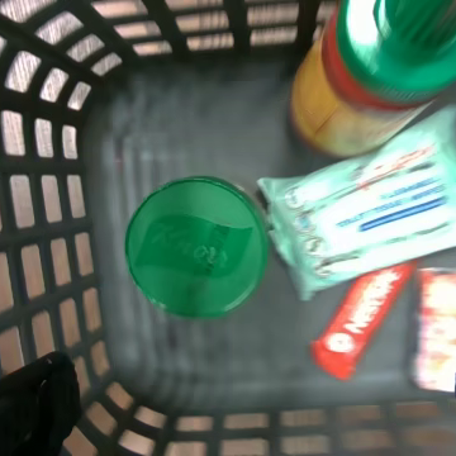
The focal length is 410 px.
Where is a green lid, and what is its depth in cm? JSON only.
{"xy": [196, 247], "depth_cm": 18.5}
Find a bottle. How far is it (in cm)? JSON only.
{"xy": [399, 46], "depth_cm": 10.6}
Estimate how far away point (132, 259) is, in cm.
18.9
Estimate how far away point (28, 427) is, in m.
0.078
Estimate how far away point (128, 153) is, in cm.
26.6
